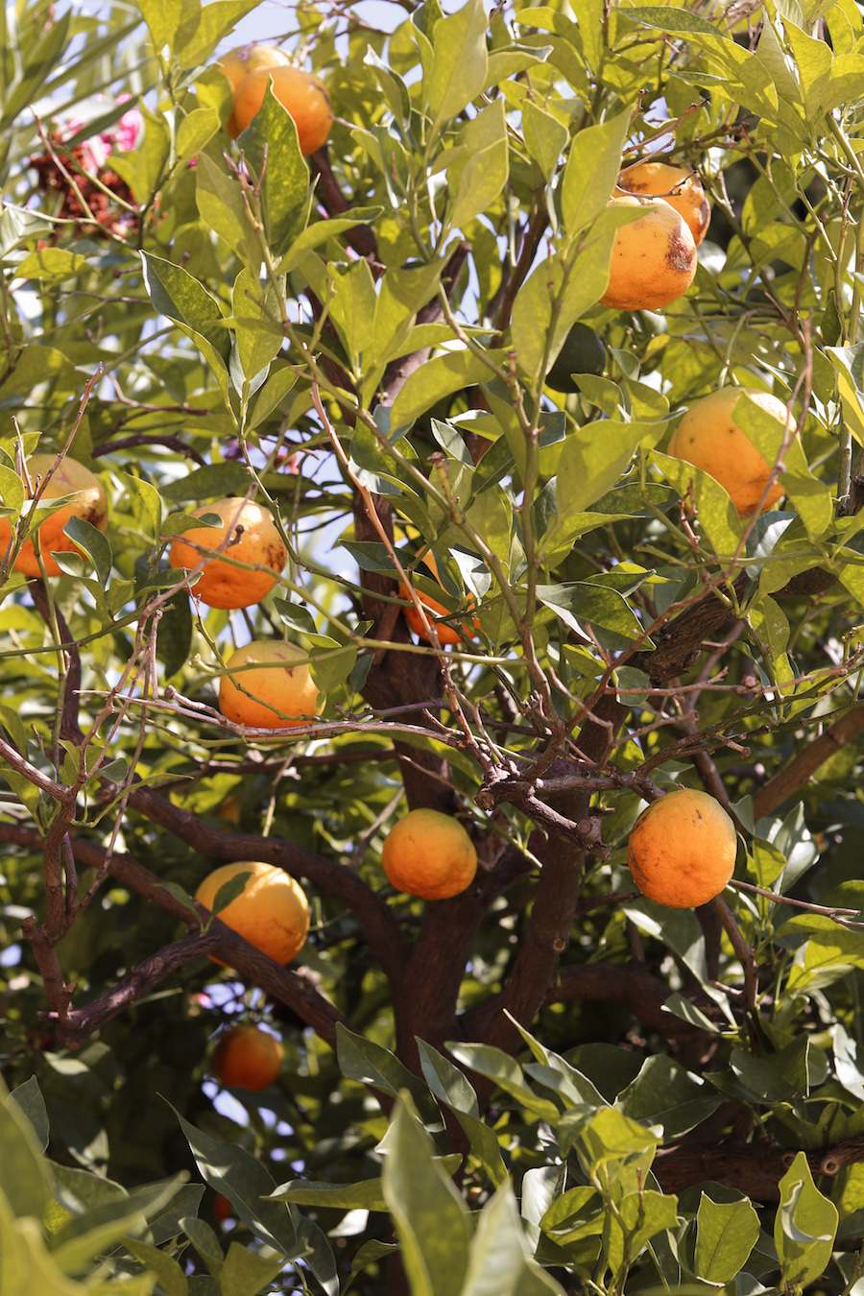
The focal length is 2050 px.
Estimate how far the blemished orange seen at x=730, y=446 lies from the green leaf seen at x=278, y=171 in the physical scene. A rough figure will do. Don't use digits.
Thirty-two centimetres.
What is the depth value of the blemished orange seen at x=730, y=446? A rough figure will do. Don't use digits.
One hundred twenty-two centimetres.
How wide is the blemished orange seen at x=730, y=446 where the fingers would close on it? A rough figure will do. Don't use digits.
Eight centimetres.
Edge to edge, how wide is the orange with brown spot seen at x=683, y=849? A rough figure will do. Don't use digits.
Six centimetres.
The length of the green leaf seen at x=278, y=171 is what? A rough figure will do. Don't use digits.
Nine centimetres.
